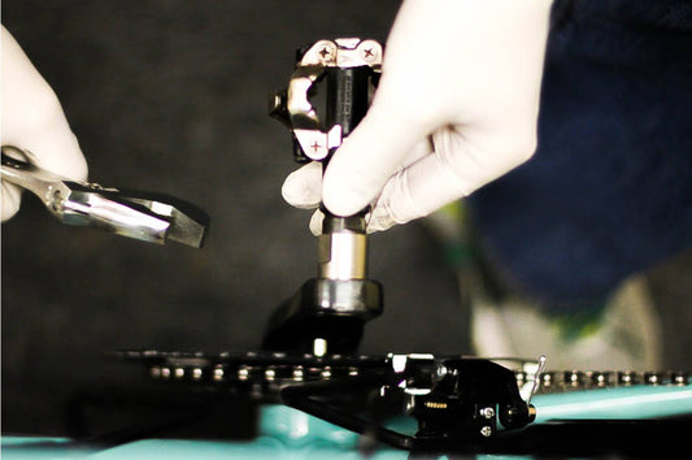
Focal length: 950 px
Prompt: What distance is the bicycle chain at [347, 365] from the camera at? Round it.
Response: Approximately 61cm

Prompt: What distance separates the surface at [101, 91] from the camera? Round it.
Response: Approximately 79cm

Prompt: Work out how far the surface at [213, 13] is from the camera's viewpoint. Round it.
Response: Approximately 80cm

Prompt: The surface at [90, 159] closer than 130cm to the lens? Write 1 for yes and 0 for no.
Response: 1

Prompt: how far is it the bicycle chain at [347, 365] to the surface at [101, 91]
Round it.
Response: Approximately 34cm

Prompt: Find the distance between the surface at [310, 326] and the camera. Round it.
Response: Approximately 77cm

